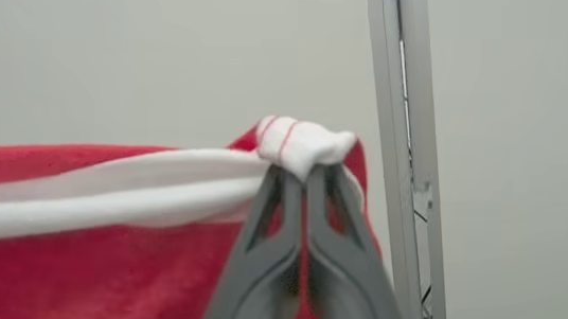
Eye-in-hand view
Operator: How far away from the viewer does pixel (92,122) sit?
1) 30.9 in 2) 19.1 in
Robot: 1) 30.9 in
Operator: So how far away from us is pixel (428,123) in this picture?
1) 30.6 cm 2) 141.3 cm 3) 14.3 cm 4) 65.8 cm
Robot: 4) 65.8 cm
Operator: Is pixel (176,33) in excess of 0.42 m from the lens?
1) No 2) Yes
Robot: 2) Yes
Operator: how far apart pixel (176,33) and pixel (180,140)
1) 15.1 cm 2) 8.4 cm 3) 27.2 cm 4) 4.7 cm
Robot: 1) 15.1 cm
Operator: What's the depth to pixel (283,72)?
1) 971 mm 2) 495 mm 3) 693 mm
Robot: 3) 693 mm
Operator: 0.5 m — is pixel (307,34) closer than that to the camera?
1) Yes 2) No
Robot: 2) No
